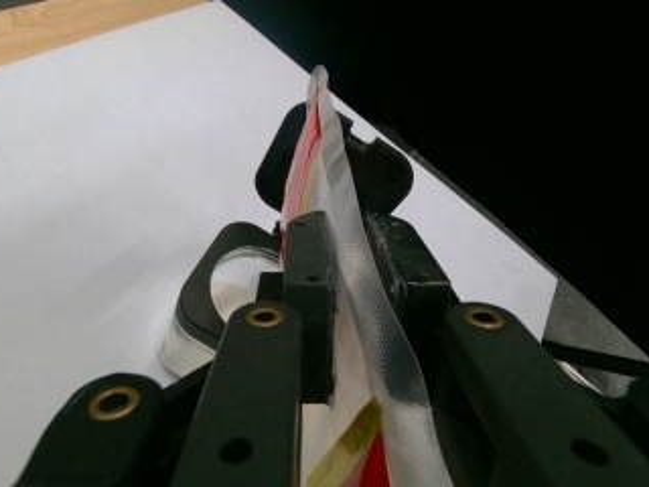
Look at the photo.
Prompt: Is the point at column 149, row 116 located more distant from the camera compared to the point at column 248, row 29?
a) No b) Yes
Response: a

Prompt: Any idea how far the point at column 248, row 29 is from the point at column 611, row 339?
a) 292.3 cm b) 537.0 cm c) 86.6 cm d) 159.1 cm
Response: d

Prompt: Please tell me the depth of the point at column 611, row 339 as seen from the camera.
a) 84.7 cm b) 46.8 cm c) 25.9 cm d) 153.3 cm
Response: d

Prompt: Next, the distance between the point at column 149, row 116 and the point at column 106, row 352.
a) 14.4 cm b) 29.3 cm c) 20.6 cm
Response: c

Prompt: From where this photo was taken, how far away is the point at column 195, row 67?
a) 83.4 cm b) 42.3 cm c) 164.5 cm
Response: b

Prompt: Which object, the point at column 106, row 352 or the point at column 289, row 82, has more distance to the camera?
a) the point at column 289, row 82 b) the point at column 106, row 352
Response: a

